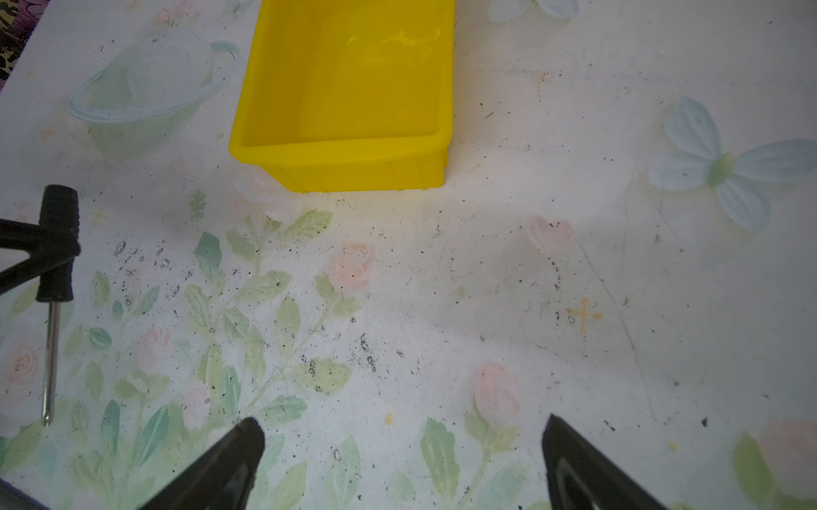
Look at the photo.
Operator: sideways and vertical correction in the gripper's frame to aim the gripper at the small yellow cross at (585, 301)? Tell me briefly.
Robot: Move 14.5 cm right and 3.5 cm down.
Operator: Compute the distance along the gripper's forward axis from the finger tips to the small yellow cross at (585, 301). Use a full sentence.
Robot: Ignoring sideways offset, the small yellow cross at (585, 301) is ahead of the fingertips along the gripper's pointing direction by 12.3 cm.
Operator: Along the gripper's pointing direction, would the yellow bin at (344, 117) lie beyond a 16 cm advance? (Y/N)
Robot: Y
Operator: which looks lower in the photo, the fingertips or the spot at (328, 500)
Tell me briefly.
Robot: The spot at (328, 500) is lower in the photo.
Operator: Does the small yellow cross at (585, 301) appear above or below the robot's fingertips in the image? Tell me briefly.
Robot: In the image, the small yellow cross at (585, 301) is above the robot's fingertips.
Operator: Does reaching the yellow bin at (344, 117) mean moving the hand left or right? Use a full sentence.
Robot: To reach the yellow bin at (344, 117), the hand has to go left.
